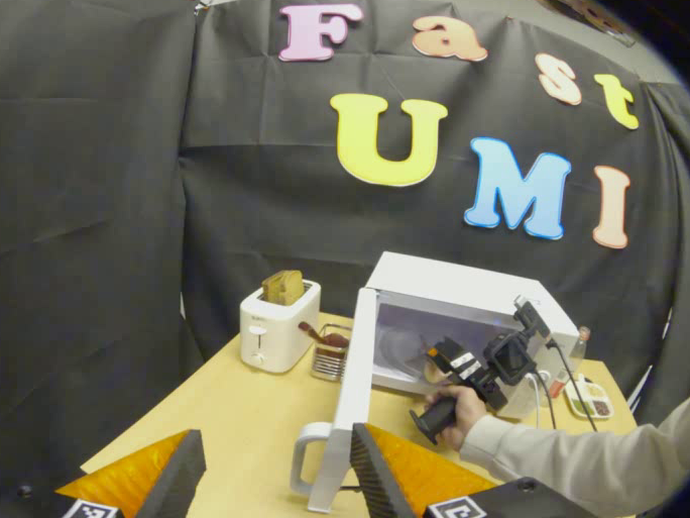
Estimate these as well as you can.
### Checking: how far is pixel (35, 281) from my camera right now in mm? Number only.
491

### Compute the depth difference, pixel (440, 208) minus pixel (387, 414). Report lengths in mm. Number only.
412

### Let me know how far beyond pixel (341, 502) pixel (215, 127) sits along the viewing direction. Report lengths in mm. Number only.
596

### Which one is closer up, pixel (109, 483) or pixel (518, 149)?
pixel (109, 483)

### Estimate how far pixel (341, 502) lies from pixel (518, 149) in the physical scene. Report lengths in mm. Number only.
1165

